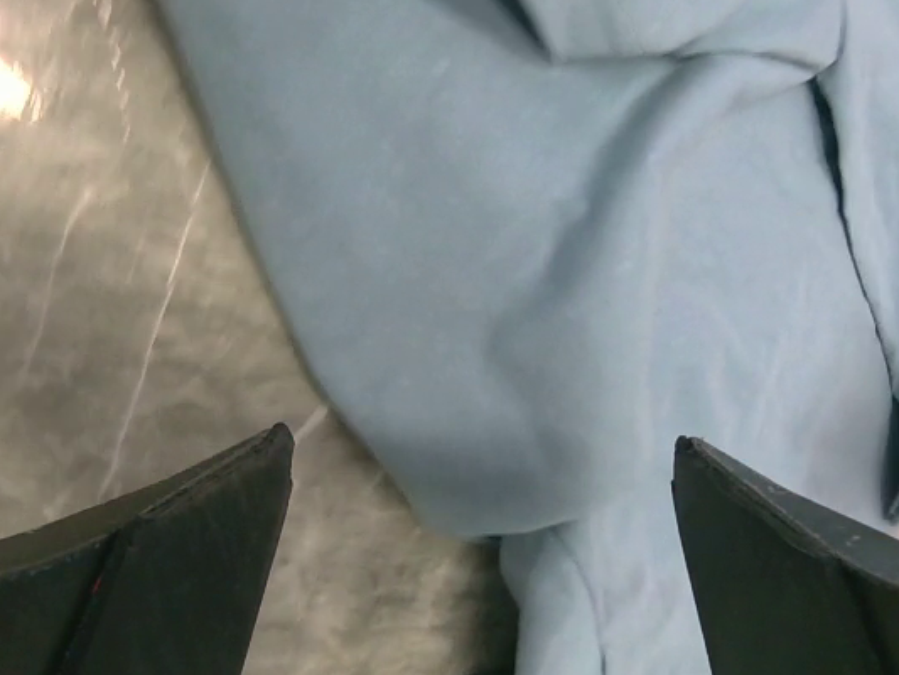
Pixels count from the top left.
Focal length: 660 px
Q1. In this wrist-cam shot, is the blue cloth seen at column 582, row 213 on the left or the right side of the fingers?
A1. Right.

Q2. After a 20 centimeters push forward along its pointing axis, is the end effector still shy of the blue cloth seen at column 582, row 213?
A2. No.

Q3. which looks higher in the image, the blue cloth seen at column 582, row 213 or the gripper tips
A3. The blue cloth seen at column 582, row 213.

